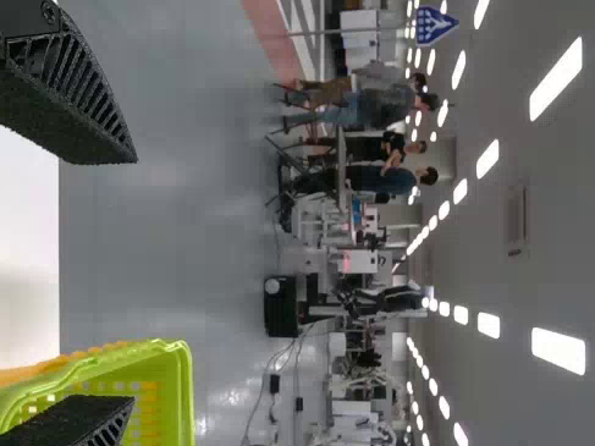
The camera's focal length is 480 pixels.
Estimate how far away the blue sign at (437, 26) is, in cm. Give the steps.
Physical size ~ 45.2 cm
Edge pixels: (417, 26), (457, 26)
Apparent size = 457 - 417 = 40 px
Depth = focal length * physical size / apparent size = 480 * 45.2 / 40 = 542.4 cm
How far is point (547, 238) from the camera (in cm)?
449.5
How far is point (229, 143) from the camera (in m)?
3.714
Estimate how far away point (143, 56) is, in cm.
241.3
